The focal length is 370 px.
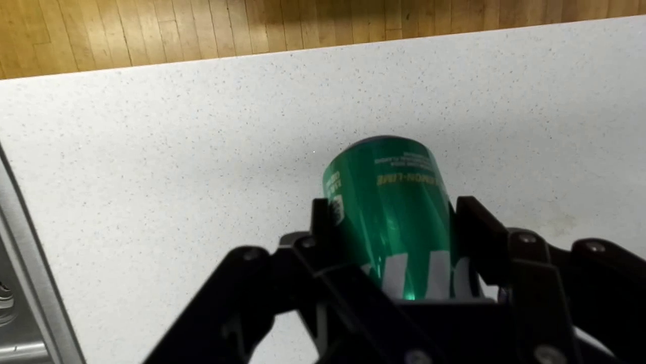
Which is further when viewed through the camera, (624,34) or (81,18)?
(81,18)

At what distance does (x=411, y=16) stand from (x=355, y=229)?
4.172 ft

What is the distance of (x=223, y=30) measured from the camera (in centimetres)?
121.7

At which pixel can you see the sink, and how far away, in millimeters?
[33,268], 516 millimeters

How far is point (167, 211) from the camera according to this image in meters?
0.511

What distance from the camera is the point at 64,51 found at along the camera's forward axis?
1195 mm

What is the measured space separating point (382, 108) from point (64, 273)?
0.503m

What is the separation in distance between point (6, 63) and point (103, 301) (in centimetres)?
109.9

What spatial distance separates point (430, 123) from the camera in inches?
19.96

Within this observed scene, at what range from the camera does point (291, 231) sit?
53.8 cm

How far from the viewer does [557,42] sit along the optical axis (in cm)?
48.7

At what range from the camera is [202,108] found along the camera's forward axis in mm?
473

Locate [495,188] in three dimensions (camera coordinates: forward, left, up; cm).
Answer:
(54.7, -25.1, -1.6)

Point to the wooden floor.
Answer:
(282, 28)

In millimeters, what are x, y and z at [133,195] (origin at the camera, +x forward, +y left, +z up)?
(500, 261, -24)

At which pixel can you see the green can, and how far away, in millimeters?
(394, 227), 136 millimeters

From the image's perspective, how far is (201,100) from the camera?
470 mm

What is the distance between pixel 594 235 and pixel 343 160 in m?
0.606

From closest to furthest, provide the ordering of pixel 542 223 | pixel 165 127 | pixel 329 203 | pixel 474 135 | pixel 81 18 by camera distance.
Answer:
pixel 329 203 < pixel 165 127 < pixel 474 135 < pixel 542 223 < pixel 81 18
